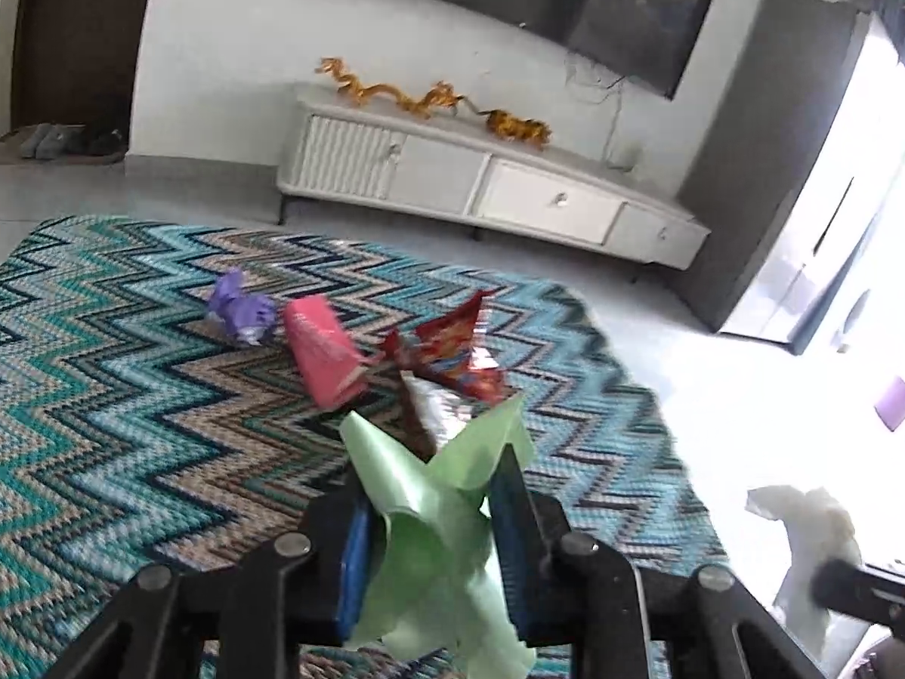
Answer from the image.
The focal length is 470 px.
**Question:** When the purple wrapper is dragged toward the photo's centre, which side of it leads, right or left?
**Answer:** right

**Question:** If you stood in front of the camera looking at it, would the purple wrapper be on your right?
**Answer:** yes

